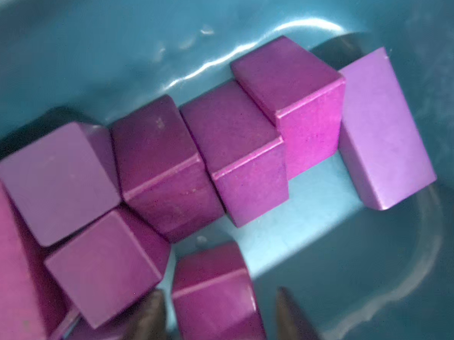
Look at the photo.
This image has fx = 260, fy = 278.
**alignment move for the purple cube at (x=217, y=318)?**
0.2 centimeters to the left; 0.0 centimeters down.

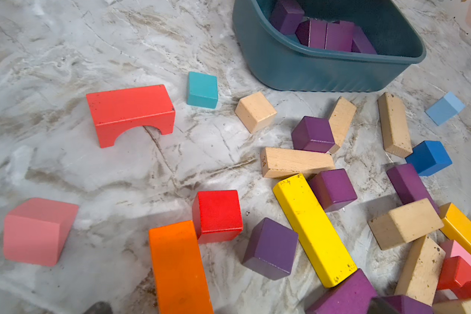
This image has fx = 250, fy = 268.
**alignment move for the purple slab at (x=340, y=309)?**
7.3 centimeters to the right; 8.6 centimeters down.

